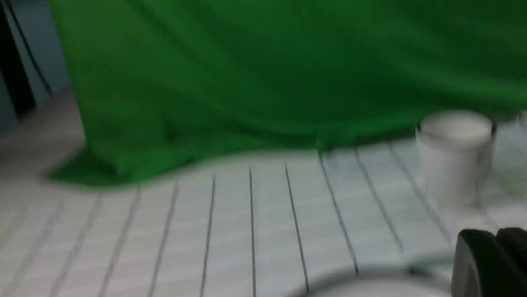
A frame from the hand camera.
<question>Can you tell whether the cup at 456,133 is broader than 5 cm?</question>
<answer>Yes.</answer>
